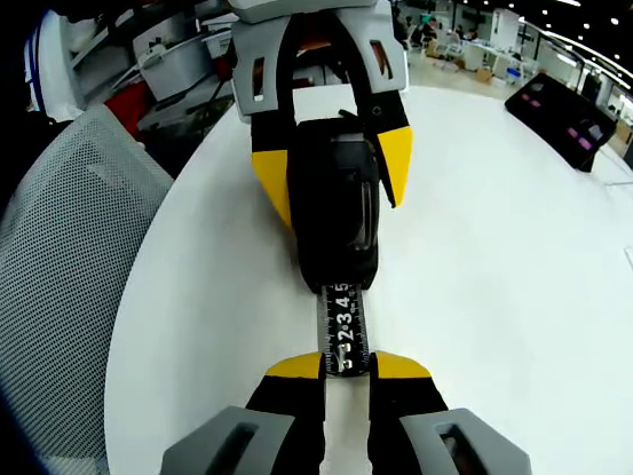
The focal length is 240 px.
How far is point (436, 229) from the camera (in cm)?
18.6
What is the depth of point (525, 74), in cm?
270.1
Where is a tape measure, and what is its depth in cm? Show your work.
Pixel: (343, 342)
Edge pixels: (319, 333), (365, 327)
Size in the image = √((365 − 319)² + (333 − 327)²) = 46 px
Actual size ≈ 2.5 cm
Distance = focal length × actual size ÷ size in the image = 240 × 2.5 ÷ 46 = 13.0 cm
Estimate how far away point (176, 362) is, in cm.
11.7
